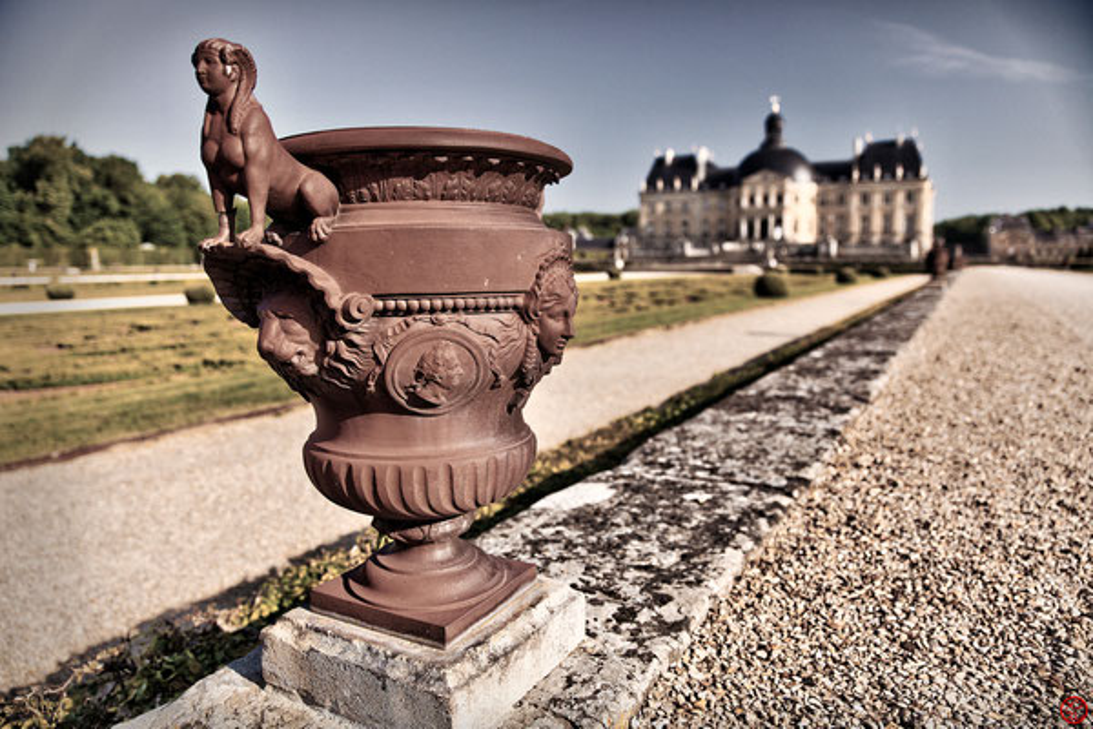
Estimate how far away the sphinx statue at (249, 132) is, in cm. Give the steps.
Edges: (241, 44), (241, 246)
Physical size ≈ 37.7 cm
Size in the image = 246 − 44 = 202 px
Focal length ≈ 700 px
Depth = focal length × physical size / size in the image = 700 × 37.7 / 202 = 130.6 cm
